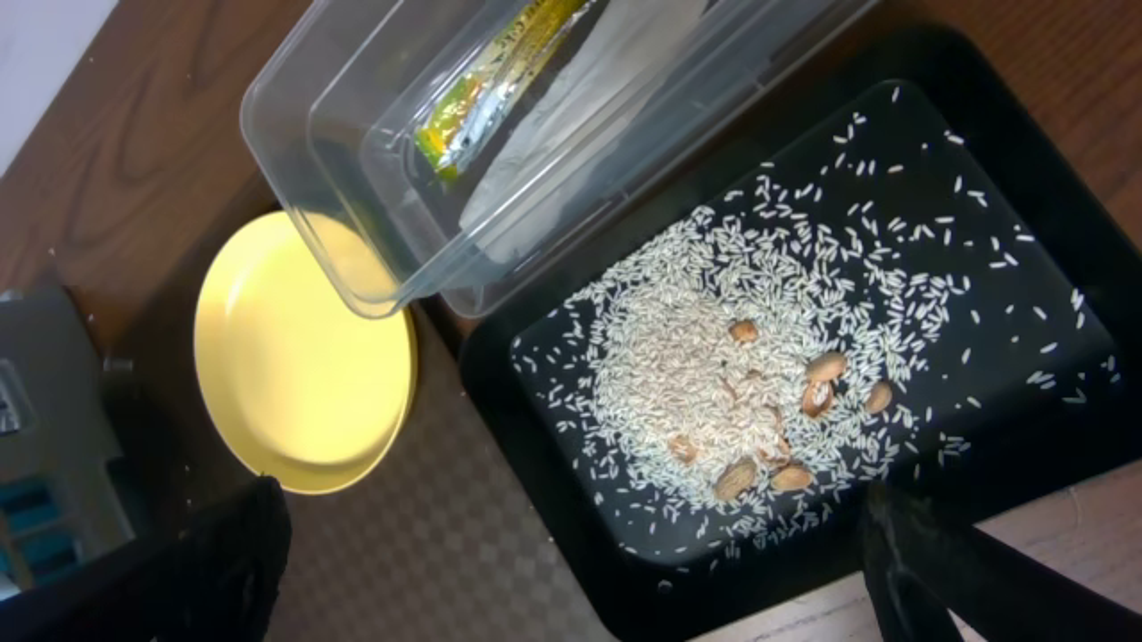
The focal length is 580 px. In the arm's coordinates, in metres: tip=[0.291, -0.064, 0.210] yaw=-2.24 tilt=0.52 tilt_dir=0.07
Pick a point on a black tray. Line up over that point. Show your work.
Black tray: at (1048, 444)
Spot straight below the gripper: (719, 365)
Gap right in the image ~ 0.139 m
Gap up in the image ~ -0.027 m
Image right, in the arm's axes = (cos(yaw), sin(yaw)) = (cos(-2.24), sin(-2.24)) = (-0.620, -0.784)
Image up, in the arm's axes = (-sin(yaw), cos(yaw)) = (0.784, -0.620)
Move = gap right * image right + gap up * image up = 0.139 * (-0.620, -0.784) + (-0.027) * (0.784, -0.620) = (-0.107, -0.092) m
New position = tip + move = (0.291, -0.064) + (-0.107, -0.092) = (0.184, -0.156) m
Length of the move = sqrt((-0.107)**2 + (-0.092)**2) = 0.141 m
Already lined up (within 0.02 m)? 0.141 >= 0.02, so no
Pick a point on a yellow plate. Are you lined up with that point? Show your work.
Yellow plate: at (307, 366)
Spot straight below the gripper: (719, 365)
Gap right in the image ~ -0.274 m
Gap up in the image ~ -0.015 m
Image right, in the arm's axes = (cos(yaw), sin(yaw)) = (cos(-2.24), sin(-2.24)) = (-0.620, -0.784)
Image up, in the arm's axes = (-sin(yaw), cos(yaw)) = (0.784, -0.620)
Move = gap right * image right + gap up * image up = -0.274 * (-0.620, -0.784) + (-0.015) * (0.784, -0.620) = (0.158, 0.224) m
New position = tip + move = (0.291, -0.064) + (0.158, 0.224) = (0.449, 0.160) m
Length of the move = sqrt(0.158**2 + 0.224**2) = 0.274 m
Lined up (within 0.02 m)? 0.274 >= 0.02, so no
